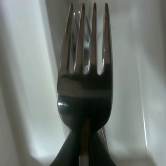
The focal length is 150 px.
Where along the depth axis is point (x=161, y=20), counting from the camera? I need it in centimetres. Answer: ~17.2 cm
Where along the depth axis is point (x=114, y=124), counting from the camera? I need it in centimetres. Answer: ~19.4 cm
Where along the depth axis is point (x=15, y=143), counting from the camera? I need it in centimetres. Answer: ~20.0 cm
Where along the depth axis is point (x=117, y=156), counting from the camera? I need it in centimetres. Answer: ~19.9 cm
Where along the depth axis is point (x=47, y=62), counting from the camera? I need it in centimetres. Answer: ~18.8 cm
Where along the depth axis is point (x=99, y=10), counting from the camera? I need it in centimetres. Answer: ~17.1 cm
